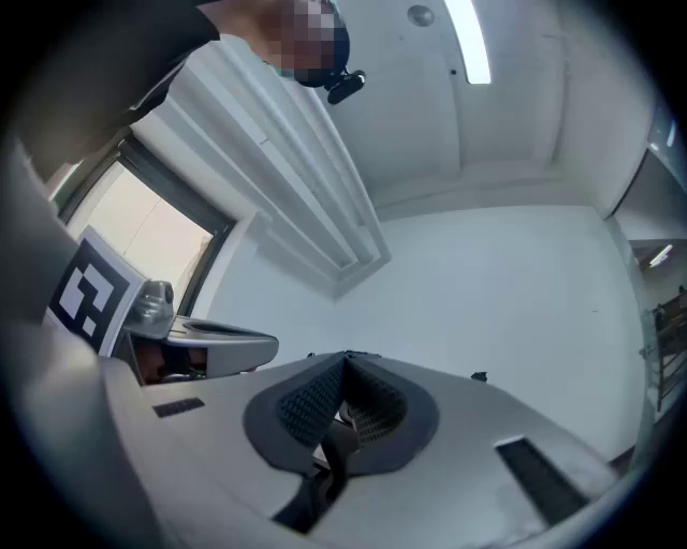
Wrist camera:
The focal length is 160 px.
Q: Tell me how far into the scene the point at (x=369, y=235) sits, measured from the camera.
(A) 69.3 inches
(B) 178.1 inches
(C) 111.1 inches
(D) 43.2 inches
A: A
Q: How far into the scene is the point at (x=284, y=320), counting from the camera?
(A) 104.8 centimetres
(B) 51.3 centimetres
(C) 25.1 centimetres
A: A
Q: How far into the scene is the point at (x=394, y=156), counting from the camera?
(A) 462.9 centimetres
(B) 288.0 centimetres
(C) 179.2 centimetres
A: C
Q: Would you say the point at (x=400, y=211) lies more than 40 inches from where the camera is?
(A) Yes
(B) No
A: A
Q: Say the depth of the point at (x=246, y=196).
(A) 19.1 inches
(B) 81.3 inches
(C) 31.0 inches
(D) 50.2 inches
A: C
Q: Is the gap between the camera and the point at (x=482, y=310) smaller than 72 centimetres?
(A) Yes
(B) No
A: B
